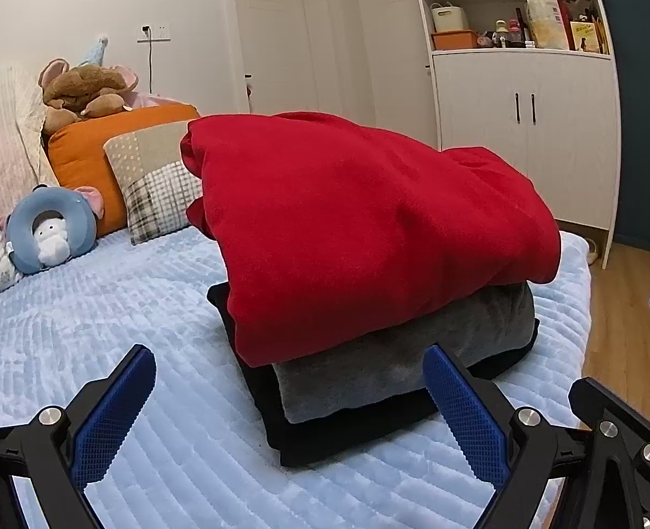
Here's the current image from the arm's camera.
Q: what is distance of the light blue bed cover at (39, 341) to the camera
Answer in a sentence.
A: From the lens, the light blue bed cover at (39, 341) is about 0.333 m away.
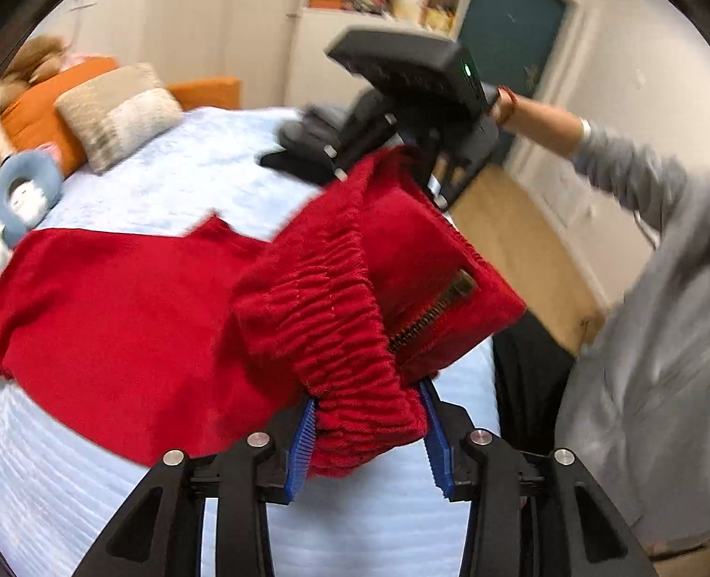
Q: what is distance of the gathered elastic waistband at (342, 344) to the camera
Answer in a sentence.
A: From the lens, the gathered elastic waistband at (342, 344) is about 0.094 m away.
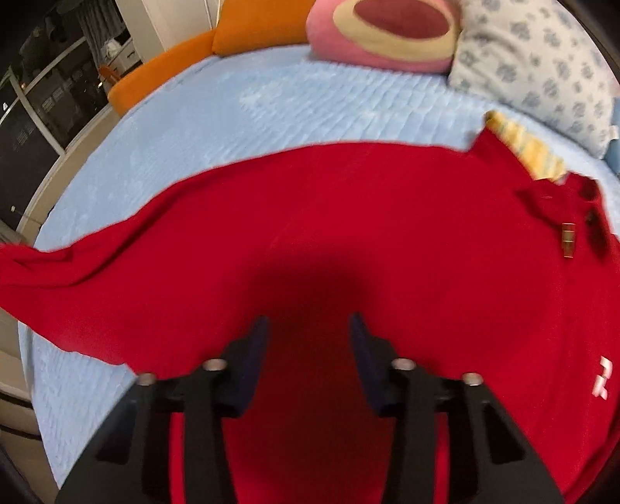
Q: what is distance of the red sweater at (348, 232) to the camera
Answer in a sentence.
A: From the lens, the red sweater at (348, 232) is about 0.164 m away.
